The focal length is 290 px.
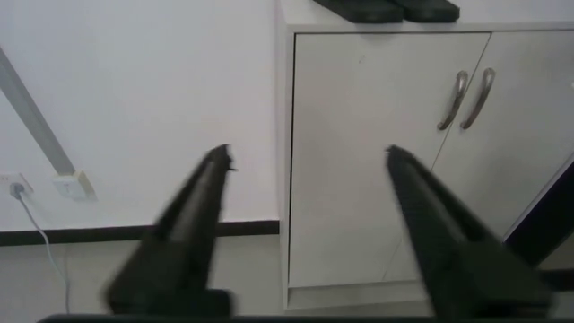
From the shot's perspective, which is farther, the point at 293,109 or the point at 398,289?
the point at 398,289

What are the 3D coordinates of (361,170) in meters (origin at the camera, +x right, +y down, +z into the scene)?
(0.126, 0.010, 0.481)

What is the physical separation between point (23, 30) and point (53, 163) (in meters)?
0.318

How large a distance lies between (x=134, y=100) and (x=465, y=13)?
2.109 ft

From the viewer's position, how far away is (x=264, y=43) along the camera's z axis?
0.610m

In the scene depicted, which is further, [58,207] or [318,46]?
[58,207]

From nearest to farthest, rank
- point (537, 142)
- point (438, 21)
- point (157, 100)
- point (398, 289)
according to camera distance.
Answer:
1. point (438, 21)
2. point (537, 142)
3. point (157, 100)
4. point (398, 289)

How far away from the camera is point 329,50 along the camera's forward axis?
34.6 centimetres

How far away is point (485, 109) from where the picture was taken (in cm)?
42.7

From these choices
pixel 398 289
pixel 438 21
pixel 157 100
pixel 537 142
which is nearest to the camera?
pixel 438 21

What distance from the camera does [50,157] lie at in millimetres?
723

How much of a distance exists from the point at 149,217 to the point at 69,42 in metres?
0.519

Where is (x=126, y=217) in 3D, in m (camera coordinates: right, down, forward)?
(-0.489, 0.166, 0.899)

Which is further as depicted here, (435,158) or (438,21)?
(435,158)

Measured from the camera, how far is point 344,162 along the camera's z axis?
1.535ft

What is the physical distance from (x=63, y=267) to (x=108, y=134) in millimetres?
494

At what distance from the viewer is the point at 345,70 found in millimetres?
365

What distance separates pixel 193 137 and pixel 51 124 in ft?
1.062

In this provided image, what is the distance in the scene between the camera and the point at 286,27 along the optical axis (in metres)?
0.324

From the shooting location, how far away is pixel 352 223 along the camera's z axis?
578mm

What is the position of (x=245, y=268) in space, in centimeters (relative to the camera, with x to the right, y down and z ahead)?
(-12.3, 32.5, 90.8)

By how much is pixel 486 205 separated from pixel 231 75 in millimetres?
583

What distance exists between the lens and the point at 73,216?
2.887 ft
